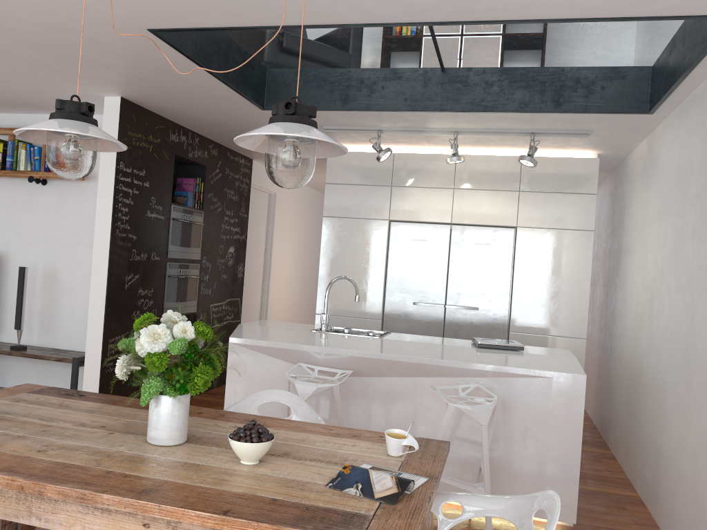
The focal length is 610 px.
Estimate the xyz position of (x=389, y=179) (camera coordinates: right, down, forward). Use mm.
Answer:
(325, -785, 5592)

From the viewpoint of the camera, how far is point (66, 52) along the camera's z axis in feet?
11.8

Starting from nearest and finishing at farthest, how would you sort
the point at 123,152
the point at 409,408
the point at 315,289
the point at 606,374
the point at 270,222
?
the point at 409,408 < the point at 123,152 < the point at 606,374 < the point at 270,222 < the point at 315,289

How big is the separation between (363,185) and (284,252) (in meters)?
2.75

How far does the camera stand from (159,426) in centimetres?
201

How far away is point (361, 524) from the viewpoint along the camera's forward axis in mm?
1509

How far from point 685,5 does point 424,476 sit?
2.09 m

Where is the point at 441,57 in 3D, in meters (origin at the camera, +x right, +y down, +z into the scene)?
(0.58, -1.38, 4.06)

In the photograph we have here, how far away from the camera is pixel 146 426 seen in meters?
2.23

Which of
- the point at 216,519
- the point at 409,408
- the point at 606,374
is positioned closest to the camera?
the point at 216,519

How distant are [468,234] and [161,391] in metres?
3.85

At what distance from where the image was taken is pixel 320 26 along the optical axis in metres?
2.92

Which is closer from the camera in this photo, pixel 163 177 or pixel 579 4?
pixel 579 4

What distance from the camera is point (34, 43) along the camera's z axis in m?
3.48

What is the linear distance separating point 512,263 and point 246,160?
10.3 ft

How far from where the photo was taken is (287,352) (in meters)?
3.79

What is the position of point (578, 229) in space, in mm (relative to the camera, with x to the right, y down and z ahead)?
(1907, -302, 5196)

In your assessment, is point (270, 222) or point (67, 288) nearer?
point (67, 288)

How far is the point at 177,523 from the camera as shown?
159cm

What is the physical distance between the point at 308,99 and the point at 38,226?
2699 millimetres

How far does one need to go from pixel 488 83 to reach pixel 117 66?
243 centimetres

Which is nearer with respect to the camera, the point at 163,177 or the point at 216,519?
the point at 216,519

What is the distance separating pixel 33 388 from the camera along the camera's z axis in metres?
2.69
